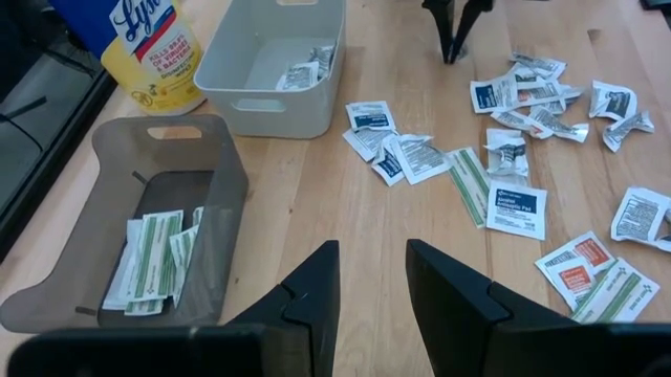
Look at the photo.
Operator: After a quarter turn to the right, which edge would the white packet seen at (516, 205) be closer to, the bottom or top?
Robot: bottom
Operator: Is the green-striped packet seen at (469, 177)'s pixel x-coordinate greater than half the image width?
Robot: yes
